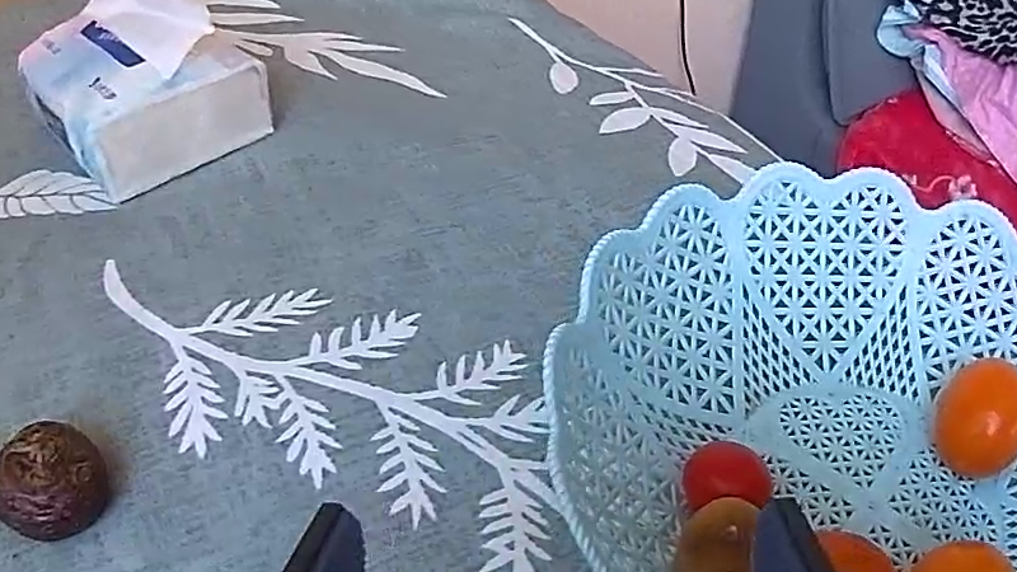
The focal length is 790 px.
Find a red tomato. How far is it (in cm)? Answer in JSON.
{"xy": [723, 474], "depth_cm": 21.3}
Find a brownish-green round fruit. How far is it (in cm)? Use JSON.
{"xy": [717, 554], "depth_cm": 19.0}
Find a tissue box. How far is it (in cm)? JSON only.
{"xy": [145, 103], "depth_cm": 29.4}
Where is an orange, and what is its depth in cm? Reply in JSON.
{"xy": [982, 416], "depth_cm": 22.4}
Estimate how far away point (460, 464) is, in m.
0.24
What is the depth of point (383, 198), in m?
0.33
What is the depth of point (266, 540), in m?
0.21
